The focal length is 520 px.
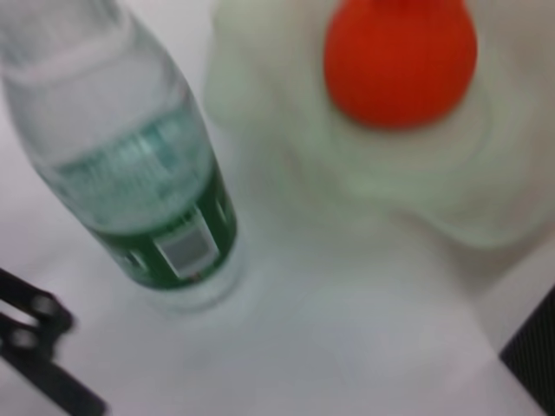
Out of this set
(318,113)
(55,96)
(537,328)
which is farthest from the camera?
(318,113)

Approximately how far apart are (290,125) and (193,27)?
5.01 inches

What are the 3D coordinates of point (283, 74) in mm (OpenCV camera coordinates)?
(0, -83, 323)

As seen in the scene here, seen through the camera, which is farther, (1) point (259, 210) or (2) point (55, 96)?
(1) point (259, 210)

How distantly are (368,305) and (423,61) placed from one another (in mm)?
125

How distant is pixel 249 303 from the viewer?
261mm

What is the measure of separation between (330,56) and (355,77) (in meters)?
0.020

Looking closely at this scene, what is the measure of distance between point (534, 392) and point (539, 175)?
0.112 meters

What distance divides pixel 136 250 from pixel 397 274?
0.426ft

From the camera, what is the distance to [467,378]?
0.231m

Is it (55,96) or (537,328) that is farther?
(537,328)

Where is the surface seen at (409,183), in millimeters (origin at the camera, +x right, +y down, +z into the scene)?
(67, -14, 281)

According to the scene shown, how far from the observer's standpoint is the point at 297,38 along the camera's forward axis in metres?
0.328

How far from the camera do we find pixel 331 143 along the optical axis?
29.8 centimetres

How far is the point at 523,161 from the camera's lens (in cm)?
27.8

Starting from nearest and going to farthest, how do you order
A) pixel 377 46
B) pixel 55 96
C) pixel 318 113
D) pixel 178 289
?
pixel 55 96 → pixel 178 289 → pixel 377 46 → pixel 318 113

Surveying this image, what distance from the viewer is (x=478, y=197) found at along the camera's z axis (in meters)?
0.272

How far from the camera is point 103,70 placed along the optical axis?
0.150 meters

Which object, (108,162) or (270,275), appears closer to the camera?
(108,162)

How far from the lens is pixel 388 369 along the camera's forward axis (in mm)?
237

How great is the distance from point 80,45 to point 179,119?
37 millimetres

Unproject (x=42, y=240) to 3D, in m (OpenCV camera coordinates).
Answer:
(-0.135, 0.018, 0.298)

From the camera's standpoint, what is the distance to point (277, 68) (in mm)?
321
